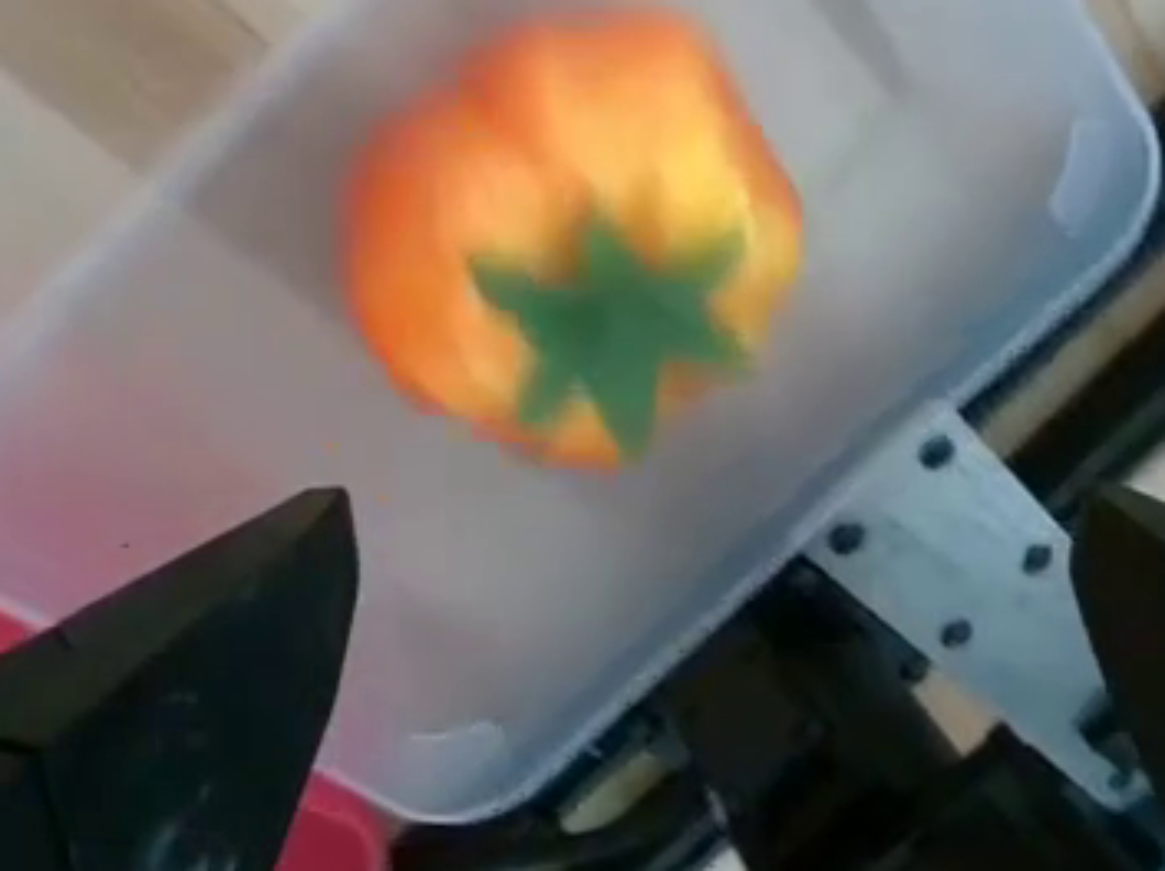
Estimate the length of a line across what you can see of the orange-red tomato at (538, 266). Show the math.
Real span ≈ 7.2 cm
Opposite edges: (396, 381), (741, 105)
Span in pixels = √((741 − 396)² + (381 − 105)²) = 442 px
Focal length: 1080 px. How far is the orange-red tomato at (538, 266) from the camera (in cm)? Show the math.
Depth = focal length × real span ÷ span in pixels = 1080 × 7.2 ÷ 442 = 17.6 cm
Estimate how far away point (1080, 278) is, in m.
0.202
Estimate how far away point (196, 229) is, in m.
0.208
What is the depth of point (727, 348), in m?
0.185
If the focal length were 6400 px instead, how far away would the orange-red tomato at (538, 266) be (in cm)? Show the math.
Depth = focal length × real span ÷ span in pixels = 6400 × 7.2 ÷ 442 = 104.3 cm
